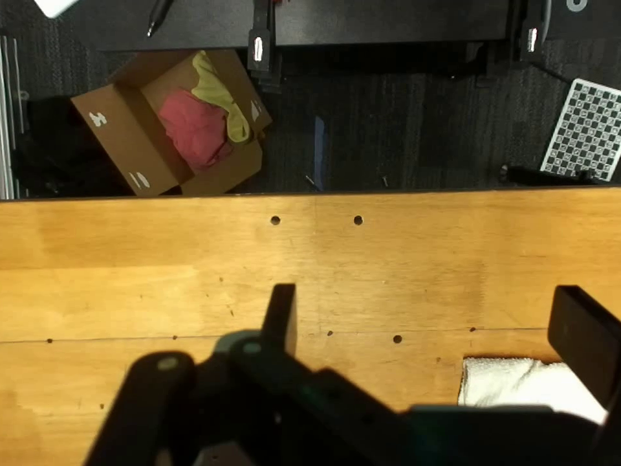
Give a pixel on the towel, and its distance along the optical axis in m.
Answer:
[502, 378], 0.477 m

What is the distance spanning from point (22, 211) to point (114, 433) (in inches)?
18.05

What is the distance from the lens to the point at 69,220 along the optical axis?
1.551 ft

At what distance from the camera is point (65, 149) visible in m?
1.201

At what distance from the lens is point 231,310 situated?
0.485m

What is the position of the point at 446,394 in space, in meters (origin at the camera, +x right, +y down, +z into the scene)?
(0.145, 0.172, 0.497)

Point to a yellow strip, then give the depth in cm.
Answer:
(217, 91), 113.9 cm

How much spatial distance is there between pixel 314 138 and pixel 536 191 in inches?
34.80

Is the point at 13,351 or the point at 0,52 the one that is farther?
the point at 0,52

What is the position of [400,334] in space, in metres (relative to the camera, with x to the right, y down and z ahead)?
(0.093, 0.105, 0.484)

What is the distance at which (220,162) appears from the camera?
1198 mm

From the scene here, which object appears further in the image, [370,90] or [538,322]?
[370,90]

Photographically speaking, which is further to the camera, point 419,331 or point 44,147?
point 44,147

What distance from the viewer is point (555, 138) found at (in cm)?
124.2

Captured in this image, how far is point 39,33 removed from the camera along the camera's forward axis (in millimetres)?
1233

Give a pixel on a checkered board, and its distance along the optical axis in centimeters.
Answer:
[592,132], 123.2 centimeters

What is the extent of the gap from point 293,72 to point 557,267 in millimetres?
944

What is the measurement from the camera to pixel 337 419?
8.3 centimetres

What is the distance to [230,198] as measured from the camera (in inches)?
18.15

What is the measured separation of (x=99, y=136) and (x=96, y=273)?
692mm
